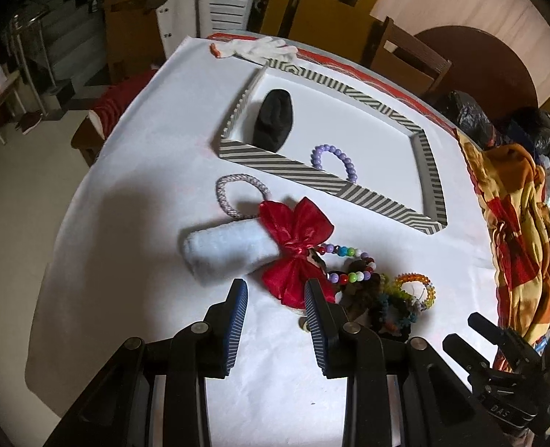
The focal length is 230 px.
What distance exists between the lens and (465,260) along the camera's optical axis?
1.003 ft

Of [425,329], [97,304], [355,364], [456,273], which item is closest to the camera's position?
[355,364]

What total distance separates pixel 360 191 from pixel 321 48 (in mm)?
904

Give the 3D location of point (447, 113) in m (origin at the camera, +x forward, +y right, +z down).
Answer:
(0.672, 0.742, -0.477)

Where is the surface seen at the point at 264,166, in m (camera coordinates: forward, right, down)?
(0.250, -0.012, -0.064)

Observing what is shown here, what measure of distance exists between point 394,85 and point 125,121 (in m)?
0.677

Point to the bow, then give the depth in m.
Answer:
(294, 244), 0.194 m

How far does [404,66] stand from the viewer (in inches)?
26.97

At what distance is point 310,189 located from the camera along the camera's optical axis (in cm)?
26.6

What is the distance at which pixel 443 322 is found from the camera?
24.4 centimetres

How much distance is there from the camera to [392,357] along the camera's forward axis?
6.3cm

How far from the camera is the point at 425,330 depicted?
0.232 metres

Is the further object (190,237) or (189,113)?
(189,113)

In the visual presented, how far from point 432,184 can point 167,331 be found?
42.7 cm

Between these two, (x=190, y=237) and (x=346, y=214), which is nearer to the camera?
(x=190, y=237)

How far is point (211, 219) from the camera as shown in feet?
0.729

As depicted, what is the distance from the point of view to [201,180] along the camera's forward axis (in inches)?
9.30

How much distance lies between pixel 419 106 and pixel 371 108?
1.021ft
